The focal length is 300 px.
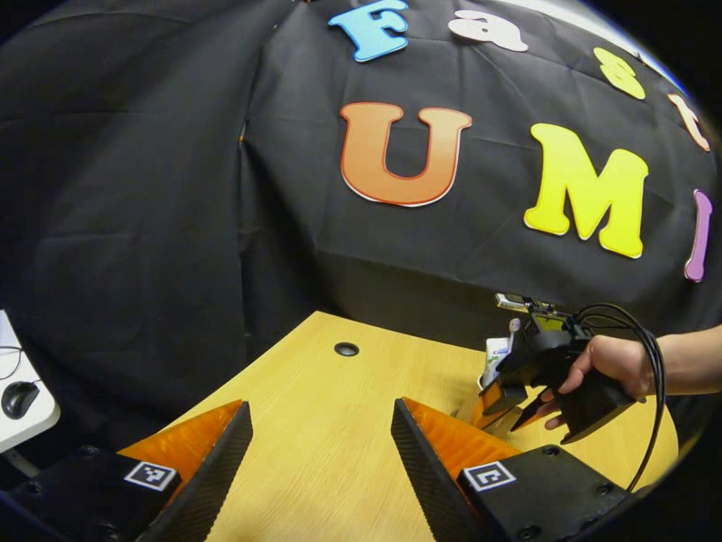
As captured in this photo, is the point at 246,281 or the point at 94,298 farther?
the point at 246,281

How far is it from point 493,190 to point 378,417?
1.923ft

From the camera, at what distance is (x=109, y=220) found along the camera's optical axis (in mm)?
473

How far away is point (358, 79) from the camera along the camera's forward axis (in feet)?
2.078

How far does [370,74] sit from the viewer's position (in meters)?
0.623

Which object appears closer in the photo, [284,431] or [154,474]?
[154,474]

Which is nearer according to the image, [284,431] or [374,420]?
[284,431]

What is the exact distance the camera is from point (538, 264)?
0.606 metres

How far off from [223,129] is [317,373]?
0.711 m

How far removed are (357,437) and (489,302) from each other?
47.7 centimetres

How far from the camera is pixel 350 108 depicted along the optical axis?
25.63 inches

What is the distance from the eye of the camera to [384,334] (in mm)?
724

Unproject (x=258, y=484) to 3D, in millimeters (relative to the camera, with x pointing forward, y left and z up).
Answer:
(244, 116, -290)

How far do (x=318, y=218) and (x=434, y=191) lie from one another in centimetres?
29.6

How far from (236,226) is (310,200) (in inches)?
8.68

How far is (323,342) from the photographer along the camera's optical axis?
2.065ft

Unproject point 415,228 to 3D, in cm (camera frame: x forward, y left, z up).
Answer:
(67.1, -12.9, 11.4)

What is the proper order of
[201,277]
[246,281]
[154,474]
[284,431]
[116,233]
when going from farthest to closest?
1. [246,281]
2. [201,277]
3. [116,233]
4. [284,431]
5. [154,474]

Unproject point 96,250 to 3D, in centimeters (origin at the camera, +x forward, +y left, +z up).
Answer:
(46.1, 60.1, 6.8)

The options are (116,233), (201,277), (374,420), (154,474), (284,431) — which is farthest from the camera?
(201,277)

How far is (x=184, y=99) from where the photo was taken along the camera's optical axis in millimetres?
507

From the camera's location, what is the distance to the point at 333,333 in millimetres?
676

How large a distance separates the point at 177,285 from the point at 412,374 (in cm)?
62.6
